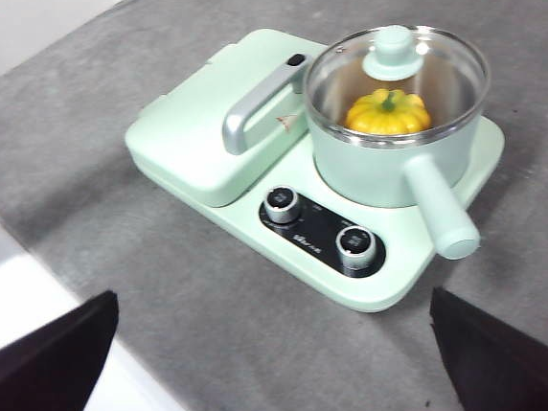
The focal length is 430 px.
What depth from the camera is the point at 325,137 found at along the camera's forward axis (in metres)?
0.373

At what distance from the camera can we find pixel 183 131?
1.547 ft

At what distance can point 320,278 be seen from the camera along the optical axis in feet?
1.221

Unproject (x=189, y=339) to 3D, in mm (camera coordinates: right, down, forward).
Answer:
(-82, 129, 419)

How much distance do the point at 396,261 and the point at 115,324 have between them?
28.8cm

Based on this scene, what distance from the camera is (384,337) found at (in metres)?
0.386

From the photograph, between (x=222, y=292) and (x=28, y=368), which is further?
(x=222, y=292)

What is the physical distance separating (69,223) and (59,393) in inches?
19.38

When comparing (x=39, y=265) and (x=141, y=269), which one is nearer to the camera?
(x=141, y=269)

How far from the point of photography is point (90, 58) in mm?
782

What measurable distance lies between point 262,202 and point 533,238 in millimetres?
264

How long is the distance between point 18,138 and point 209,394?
0.520 meters

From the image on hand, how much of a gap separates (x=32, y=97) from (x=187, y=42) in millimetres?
280

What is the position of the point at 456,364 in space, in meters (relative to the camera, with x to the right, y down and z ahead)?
(0.045, 0.039, 0.107)

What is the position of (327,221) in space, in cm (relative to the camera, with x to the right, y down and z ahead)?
(5.0, 1.5, 40.5)

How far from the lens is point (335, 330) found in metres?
0.398

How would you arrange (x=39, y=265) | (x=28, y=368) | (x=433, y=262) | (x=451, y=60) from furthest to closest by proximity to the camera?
1. (x=39, y=265)
2. (x=433, y=262)
3. (x=451, y=60)
4. (x=28, y=368)

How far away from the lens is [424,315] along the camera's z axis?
393mm

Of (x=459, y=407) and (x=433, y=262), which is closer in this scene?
(x=459, y=407)

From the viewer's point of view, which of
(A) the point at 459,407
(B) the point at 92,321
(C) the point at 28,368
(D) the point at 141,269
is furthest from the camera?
(D) the point at 141,269

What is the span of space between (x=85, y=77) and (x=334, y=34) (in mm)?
430

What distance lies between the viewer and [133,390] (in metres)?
0.399

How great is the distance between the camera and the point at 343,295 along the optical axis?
1.182 feet
